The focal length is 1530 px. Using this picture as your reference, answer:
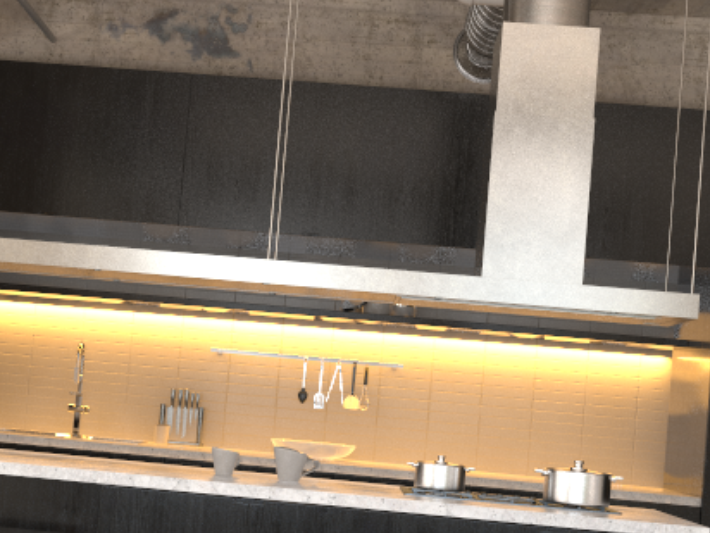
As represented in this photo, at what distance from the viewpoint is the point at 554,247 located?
5870 mm

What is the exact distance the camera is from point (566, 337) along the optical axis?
29.3 ft

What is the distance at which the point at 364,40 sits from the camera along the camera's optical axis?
949cm

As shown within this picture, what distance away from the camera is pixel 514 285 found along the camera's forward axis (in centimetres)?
579

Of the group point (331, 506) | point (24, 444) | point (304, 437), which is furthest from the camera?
point (304, 437)

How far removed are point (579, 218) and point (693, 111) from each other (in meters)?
2.79

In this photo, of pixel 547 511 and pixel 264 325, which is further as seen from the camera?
pixel 264 325

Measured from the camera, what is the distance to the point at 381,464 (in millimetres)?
8839

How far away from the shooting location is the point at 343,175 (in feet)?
27.5

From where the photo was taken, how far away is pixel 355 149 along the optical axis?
330 inches

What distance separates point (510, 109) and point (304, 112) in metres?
2.65

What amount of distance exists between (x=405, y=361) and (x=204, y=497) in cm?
391

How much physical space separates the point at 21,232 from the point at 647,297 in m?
4.77

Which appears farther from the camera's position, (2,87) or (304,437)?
(304,437)

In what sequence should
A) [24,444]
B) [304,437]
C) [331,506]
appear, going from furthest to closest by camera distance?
[304,437]
[24,444]
[331,506]

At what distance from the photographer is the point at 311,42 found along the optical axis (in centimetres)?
949

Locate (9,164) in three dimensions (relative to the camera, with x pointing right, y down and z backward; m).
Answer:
(-1.92, -0.57, -8.37)

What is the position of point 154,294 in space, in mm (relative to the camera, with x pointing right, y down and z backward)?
(-1234, 169, -9331)

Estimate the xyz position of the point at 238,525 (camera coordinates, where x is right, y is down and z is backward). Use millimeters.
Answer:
(-420, 934, -5479)

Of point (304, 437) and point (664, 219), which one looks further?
point (304, 437)

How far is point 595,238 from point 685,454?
1378 mm

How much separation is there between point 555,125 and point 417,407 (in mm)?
3657

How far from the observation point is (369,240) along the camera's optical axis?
8351 millimetres
